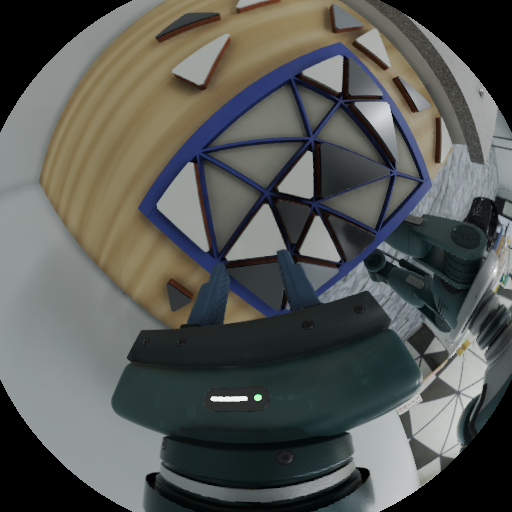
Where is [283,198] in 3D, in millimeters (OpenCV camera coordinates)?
(28, -59, 168)

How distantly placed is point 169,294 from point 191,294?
33mm

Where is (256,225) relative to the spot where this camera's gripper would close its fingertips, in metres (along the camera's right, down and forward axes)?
(0.004, -0.039, 0.014)

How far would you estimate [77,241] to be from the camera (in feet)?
0.623

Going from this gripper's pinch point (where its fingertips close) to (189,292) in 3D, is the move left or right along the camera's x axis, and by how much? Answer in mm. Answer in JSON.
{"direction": "left", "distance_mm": 93}

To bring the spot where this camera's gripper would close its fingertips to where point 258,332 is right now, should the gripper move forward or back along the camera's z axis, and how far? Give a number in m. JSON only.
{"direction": "back", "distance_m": 0.094}

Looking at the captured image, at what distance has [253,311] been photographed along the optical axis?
254mm

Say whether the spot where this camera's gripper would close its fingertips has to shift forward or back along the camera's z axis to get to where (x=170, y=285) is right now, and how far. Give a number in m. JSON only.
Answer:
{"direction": "forward", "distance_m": 0.060}

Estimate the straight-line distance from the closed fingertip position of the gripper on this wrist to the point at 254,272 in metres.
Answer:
0.038

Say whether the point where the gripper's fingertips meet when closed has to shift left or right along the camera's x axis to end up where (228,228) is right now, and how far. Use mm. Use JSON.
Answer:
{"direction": "left", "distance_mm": 27}

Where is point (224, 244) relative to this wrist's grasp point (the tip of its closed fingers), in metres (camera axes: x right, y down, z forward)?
(-0.032, -0.022, 0.038)

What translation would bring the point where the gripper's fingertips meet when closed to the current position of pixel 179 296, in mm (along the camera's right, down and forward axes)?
(-104, 48, 68)

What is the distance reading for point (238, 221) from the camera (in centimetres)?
17.9

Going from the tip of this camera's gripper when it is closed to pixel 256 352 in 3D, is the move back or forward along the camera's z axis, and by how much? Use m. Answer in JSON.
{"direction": "back", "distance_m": 0.102}

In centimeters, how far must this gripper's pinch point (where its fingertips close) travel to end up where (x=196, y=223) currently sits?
7.1

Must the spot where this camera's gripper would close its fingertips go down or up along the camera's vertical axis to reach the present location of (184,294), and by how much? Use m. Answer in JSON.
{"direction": "down", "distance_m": 0.044}

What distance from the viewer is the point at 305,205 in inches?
6.45

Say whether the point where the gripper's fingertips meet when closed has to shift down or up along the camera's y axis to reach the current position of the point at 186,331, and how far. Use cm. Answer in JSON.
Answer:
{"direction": "down", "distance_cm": 2.3}

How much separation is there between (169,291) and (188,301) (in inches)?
1.21

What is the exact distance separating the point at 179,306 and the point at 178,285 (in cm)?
3.3
